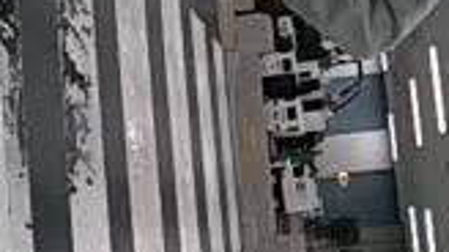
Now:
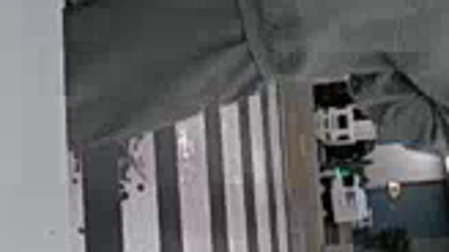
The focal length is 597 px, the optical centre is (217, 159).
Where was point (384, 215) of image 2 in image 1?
[334, 204]
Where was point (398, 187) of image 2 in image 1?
[347, 177]
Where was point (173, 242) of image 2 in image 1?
[124, 236]
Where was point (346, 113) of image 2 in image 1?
[295, 105]
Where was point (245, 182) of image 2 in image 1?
[195, 174]
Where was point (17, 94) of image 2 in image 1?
out of view
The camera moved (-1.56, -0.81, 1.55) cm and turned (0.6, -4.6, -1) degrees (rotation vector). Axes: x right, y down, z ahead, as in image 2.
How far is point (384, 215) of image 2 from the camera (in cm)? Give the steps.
Match in image 1: (334, 204)
Lens distortion: small
Without the rotation = (334, 204) rotated by (-0.6, 4.6, 1) degrees = (384, 214)
Shift in y = 214 − 215 = -1 px, too small to triangulate
Depth ≈ 1309.8 cm
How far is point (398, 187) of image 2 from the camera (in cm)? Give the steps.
Match in image 1: (347, 177)
Lens distortion: small
Without the rotation = (347, 177) rotated by (-0.6, 4.6, 1) degrees = (398, 186)
Shift in y = 186 − 187 = -1 px, too small to triangulate
Depth ≈ 1299.1 cm
